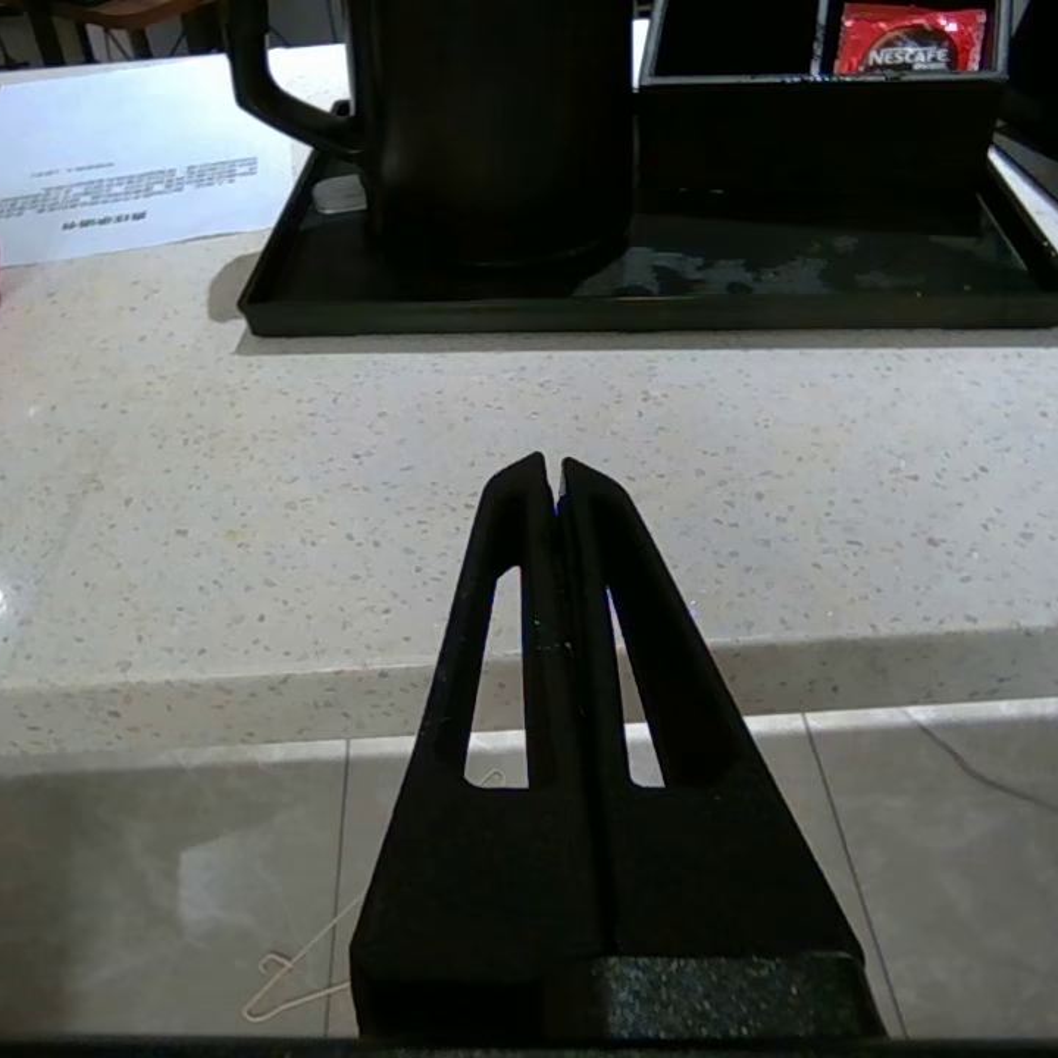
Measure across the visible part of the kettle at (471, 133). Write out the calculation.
Physical span ≈ 16.2 cm
Edges: (284, 133), (632, 133)
Apparent span = 632 − 284 = 348 px
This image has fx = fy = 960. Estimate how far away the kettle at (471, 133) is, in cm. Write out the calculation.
Depth = focal length × physical span ÷ apparent span = 960 × 16.2 ÷ 348 = 44.7 cm
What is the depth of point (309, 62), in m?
0.708
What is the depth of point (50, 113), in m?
0.653
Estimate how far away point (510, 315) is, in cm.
41.0
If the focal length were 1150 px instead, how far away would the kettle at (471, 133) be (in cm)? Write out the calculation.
Depth = focal length × physical span ÷ apparent span = 1150 × 16.2 ÷ 348 = 53.5 cm
